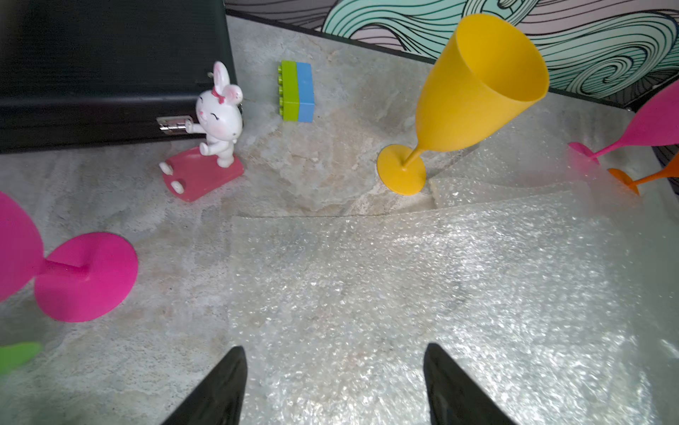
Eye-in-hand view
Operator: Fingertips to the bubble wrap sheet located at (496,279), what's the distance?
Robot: 29.4 cm
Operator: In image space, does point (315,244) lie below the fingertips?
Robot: no
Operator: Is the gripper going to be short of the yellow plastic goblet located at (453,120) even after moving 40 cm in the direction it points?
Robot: no
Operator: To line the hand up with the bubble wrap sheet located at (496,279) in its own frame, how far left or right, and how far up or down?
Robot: right: 20.6 cm and down: 11.7 cm
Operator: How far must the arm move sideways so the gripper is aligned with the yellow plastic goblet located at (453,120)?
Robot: right: 10.2 cm
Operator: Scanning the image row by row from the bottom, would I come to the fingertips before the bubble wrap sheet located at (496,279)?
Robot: yes
